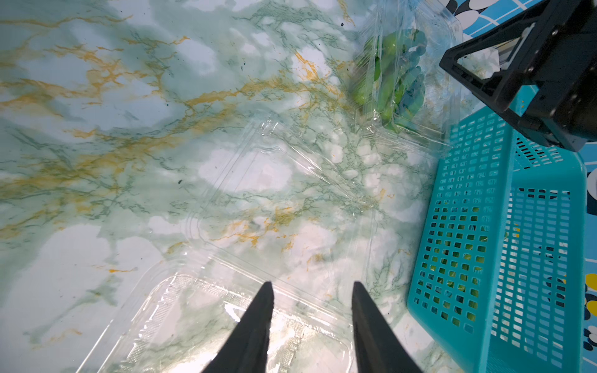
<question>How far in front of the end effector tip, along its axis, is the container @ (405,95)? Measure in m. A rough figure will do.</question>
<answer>0.22 m</answer>
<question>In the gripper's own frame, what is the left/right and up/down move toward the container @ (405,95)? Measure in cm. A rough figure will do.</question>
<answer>12 cm to the right, 5 cm up</answer>
